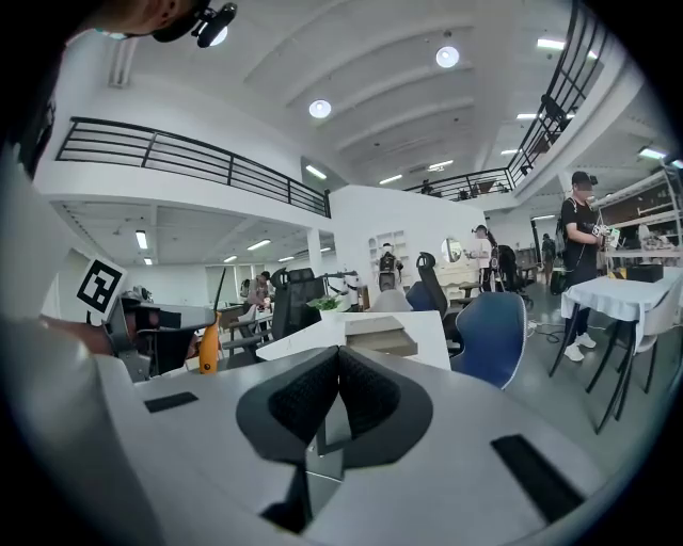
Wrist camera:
What distance separates the container at <375, 335> from the camera? Round it. Use a full sentence. -> Along the camera's viewing axis, the container at <375, 335> is 0.6 m out.
how far away is the surface at <362, 296> from the camera in this shot
Round it. Use a full sentence. -> From the look of it, the surface at <362, 296> is 3.7 m from the camera.
Depth-wise, which is further back, the surface at <323, 240> or the surface at <380, 207>? Use a full sentence. -> Comparing the surface at <380, 207> and the surface at <323, 240>, the more distant object is the surface at <323, 240>.
How far is it from the container at <375, 335> over to the surface at <234, 240>? Round it. Use a full sentence. -> The actual distance between the container at <375, 335> and the surface at <234, 240> is close to 5.1 m.
Range to the surface at <279, 182>? Round it. Use a full sentence. -> The range from the camera to the surface at <279, 182> is 3.4 m.
Is the distance from the camera to the surface at <304, 188> smaller than the distance from the camera to the surface at <368, 164>? (yes/no) -> yes
